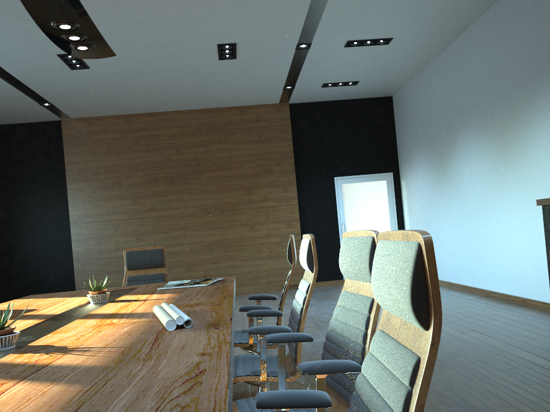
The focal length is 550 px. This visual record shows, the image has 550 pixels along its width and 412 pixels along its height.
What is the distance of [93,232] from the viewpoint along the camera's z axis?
34.7 feet

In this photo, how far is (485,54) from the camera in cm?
717

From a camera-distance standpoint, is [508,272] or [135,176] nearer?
[508,272]

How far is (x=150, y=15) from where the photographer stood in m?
6.28

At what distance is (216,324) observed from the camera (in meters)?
2.20

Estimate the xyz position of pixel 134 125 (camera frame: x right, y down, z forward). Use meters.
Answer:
(-2.74, -1.56, 10.76)

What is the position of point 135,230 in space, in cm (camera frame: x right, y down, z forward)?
(-270, 48, 1064)

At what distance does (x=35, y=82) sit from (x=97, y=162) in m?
2.60

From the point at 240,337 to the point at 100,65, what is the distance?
533 cm

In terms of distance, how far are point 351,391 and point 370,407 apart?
0.79 m

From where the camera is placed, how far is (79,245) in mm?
10552

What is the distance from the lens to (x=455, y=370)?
405cm

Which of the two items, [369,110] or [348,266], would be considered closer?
[348,266]

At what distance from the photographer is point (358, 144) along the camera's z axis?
11143mm

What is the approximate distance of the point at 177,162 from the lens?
10.8m

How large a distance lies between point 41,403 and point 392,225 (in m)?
10.3

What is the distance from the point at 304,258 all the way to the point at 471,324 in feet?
11.4

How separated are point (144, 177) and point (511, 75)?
269 inches

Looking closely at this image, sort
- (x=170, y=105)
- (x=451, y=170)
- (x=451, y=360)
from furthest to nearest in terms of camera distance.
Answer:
(x=170, y=105) > (x=451, y=170) > (x=451, y=360)

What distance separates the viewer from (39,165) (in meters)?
10.7

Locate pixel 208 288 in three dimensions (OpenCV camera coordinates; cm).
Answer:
(-47, 58, 387)

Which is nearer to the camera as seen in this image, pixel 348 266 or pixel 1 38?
pixel 348 266

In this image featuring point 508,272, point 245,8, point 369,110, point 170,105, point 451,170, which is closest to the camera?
point 245,8
